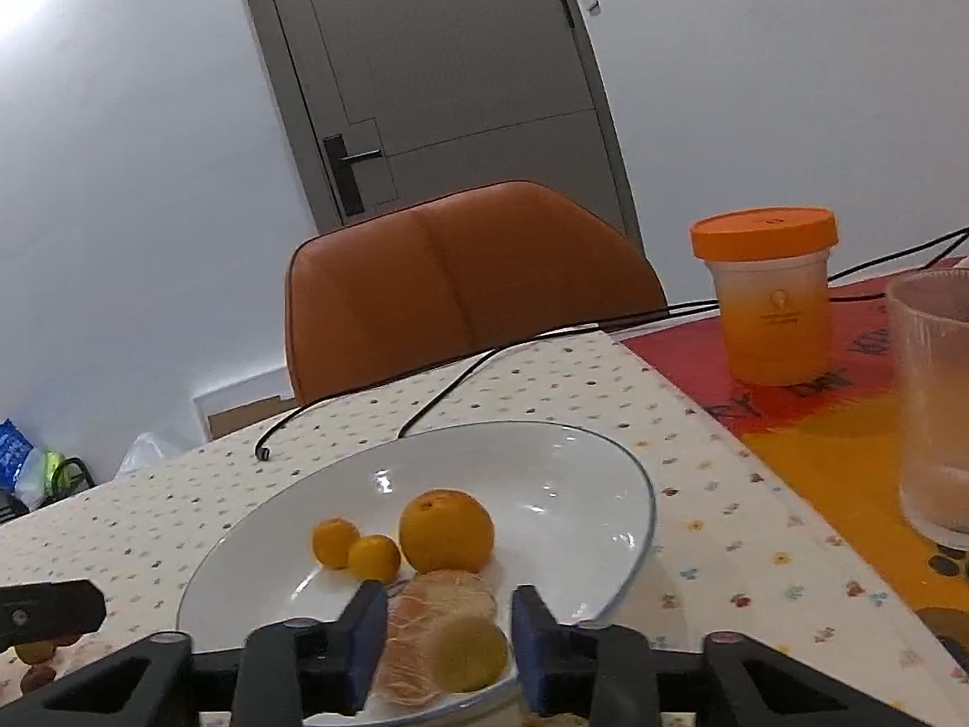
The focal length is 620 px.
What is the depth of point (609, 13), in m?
1.260
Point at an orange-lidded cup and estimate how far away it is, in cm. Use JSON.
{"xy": [767, 257], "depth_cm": 32.3}
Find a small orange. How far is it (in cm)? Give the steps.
Position in the image: (444, 523)
Edges: (398, 531), (493, 531)
Size in the image = 493 - 398 = 95 px
True size ≈ 4.1 cm
Depth = focal length · true size / size in the image = 620 · 4.1 / 95 = 26.8 cm
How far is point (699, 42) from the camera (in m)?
0.958
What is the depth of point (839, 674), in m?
0.163
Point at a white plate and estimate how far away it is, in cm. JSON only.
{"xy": [569, 501], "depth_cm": 27.9}
